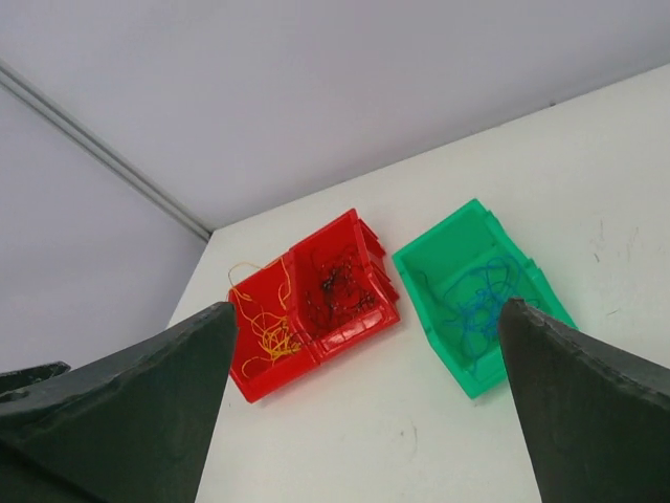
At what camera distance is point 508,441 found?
1.313 feet

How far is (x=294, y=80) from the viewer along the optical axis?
0.739 m

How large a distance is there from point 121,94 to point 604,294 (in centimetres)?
85.1

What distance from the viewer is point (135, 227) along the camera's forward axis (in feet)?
3.330

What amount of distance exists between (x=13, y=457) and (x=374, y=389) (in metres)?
0.499

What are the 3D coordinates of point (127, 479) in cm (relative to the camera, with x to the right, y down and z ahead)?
(-3.8, 4.2, 8.6)

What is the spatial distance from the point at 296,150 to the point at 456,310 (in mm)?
475

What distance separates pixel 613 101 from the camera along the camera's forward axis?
1.871 ft

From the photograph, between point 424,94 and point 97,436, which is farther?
point 424,94

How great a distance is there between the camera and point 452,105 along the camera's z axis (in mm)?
695

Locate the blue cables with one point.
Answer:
(482,305)

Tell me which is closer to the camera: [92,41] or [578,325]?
[578,325]

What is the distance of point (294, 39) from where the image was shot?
682 mm

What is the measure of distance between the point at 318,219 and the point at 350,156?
12.9cm

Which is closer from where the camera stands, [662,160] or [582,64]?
[662,160]

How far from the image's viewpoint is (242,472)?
582mm

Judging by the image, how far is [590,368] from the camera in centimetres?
8.4

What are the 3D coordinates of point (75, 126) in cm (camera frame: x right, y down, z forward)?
(-51.7, -25.1, 94.7)
